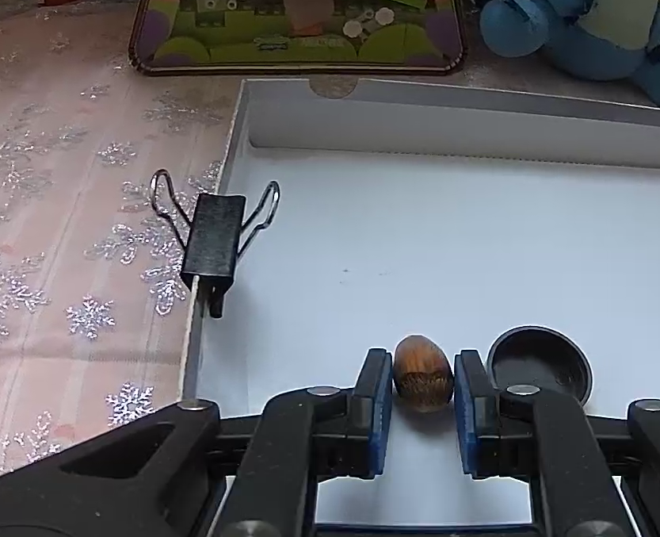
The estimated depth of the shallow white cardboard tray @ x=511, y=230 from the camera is 22.6 centimeters.
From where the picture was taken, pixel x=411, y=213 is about 23.0 centimeters away.
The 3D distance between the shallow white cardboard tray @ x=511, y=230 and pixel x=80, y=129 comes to 19.9 centimeters.
